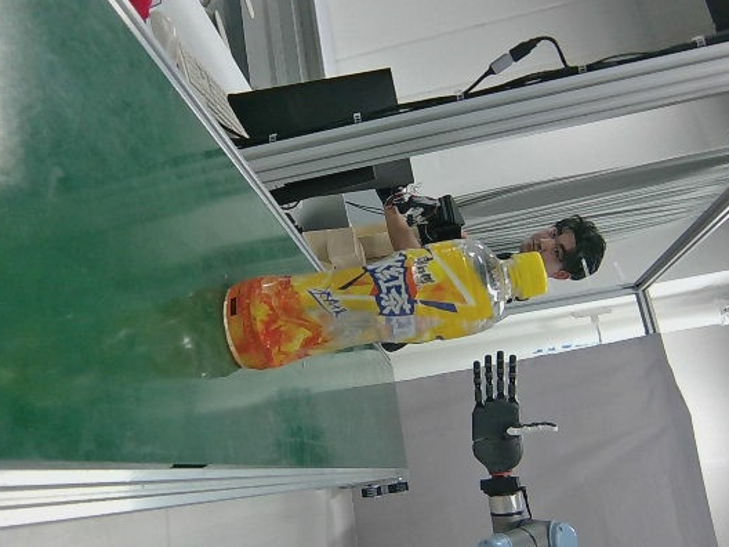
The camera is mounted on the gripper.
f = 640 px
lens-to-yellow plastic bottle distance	41.4 centimetres.
